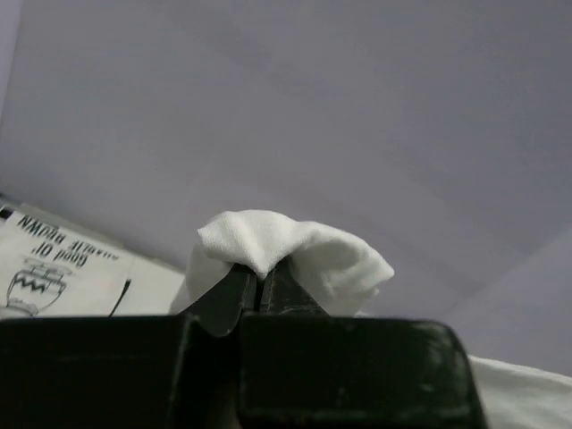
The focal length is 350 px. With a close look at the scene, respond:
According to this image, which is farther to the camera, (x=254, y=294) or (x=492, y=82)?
(x=492, y=82)

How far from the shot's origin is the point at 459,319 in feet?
3.281

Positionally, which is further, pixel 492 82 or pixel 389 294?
pixel 389 294

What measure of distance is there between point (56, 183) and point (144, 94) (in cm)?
30.5

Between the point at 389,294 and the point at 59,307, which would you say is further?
the point at 389,294

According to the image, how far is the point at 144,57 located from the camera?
611 millimetres

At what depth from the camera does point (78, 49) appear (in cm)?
60.2

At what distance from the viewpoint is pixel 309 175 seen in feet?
2.479

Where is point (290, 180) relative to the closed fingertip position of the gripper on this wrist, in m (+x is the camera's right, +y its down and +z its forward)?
(0.031, -0.097, 0.614)

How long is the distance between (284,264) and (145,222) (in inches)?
30.41

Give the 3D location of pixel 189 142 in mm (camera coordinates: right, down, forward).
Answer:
(-180, -152, 708)

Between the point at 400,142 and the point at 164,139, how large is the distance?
0.476 m

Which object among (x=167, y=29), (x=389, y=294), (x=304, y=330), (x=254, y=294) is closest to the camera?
(x=304, y=330)

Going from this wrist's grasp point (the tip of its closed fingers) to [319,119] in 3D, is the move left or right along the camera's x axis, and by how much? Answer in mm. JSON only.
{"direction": "right", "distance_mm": 83}

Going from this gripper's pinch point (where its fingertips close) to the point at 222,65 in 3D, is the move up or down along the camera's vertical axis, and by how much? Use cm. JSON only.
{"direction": "up", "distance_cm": 28.7}

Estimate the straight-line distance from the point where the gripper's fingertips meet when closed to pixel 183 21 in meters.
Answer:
0.570

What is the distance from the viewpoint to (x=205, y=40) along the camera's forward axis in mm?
595

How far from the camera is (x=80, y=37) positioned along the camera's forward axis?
59.2cm

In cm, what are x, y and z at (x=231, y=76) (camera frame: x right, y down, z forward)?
(-8.5, -25.5, 63.1)

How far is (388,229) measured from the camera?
84.5 cm

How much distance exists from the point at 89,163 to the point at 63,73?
181 mm

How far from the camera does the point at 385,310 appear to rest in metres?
1.029

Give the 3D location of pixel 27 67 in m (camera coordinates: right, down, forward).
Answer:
(-0.449, -0.268, 0.619)

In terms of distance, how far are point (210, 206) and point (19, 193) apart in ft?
1.401

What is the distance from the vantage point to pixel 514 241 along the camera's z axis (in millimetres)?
873

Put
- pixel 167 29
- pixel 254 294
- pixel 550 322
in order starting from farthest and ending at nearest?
pixel 550 322 > pixel 167 29 > pixel 254 294

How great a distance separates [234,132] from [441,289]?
2.340ft
